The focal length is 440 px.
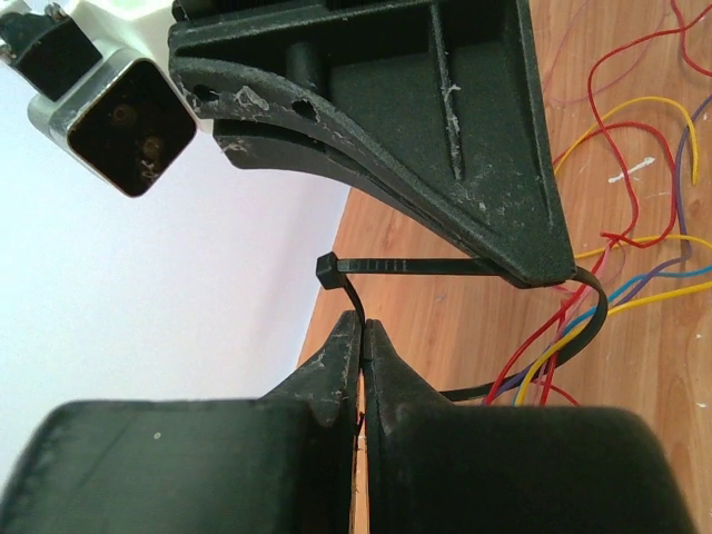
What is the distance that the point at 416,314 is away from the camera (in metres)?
0.377

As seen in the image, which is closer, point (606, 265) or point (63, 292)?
point (606, 265)

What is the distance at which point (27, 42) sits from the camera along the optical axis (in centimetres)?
13.1

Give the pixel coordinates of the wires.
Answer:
(635, 216)

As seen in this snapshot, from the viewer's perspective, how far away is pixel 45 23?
13.4cm

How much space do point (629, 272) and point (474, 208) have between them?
161 millimetres

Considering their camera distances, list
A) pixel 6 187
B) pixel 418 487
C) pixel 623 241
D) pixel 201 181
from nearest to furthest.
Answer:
pixel 418 487, pixel 623 241, pixel 6 187, pixel 201 181

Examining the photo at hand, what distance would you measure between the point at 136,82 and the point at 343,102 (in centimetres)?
7.7

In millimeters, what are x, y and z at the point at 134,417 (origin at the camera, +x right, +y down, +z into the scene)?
(-18, 12, 34)

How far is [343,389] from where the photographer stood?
84 mm

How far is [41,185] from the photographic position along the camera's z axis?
47.0 cm

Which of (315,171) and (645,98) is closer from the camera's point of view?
(315,171)

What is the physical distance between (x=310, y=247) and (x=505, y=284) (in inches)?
14.42

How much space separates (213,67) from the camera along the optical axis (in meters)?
0.119

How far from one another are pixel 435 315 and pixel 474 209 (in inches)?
9.88

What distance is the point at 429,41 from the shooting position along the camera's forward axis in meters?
0.119

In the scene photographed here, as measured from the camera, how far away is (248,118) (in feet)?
0.430

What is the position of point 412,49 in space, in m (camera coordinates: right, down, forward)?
(0.014, -0.062, 0.122)

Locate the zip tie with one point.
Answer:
[414,267]
